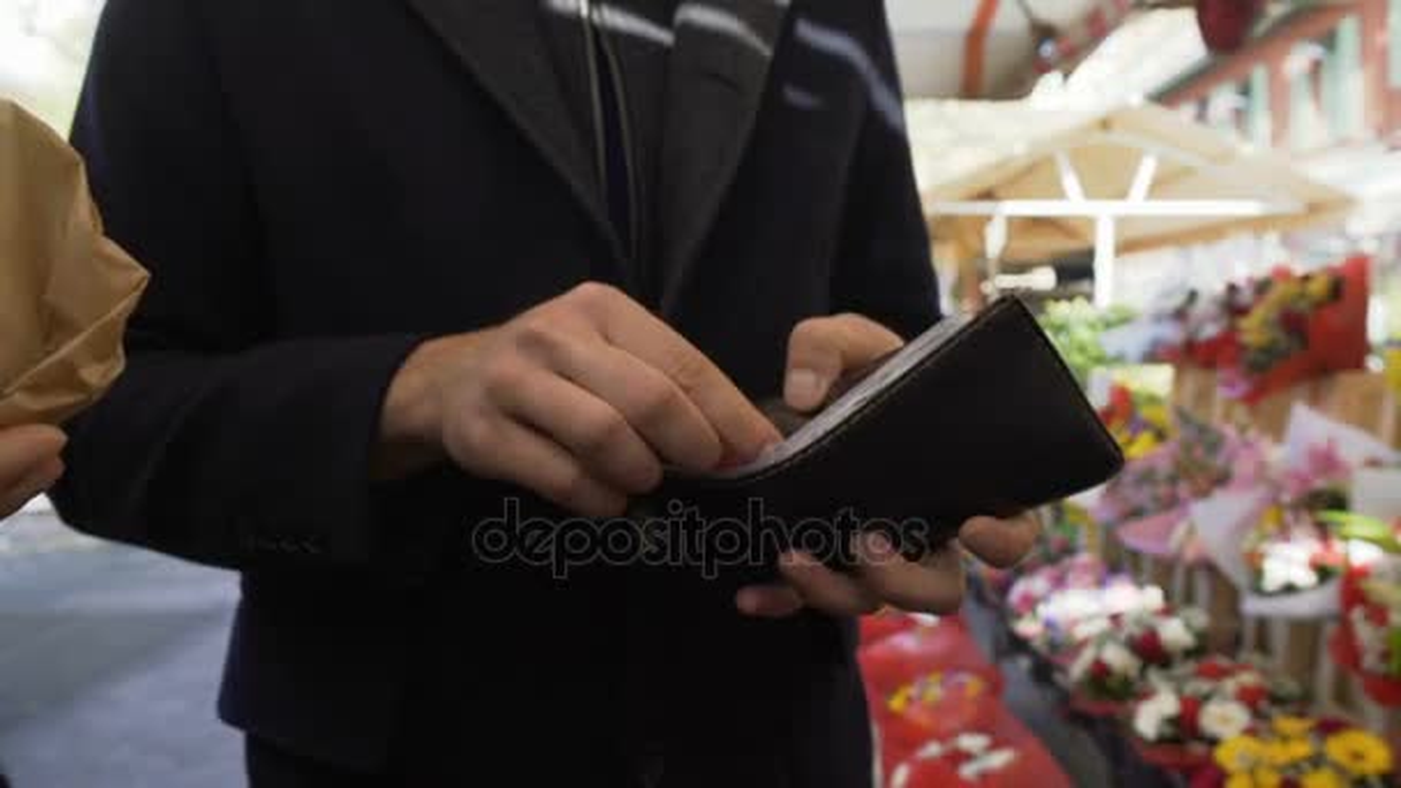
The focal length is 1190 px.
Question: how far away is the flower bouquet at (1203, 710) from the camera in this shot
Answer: 160.4 centimetres

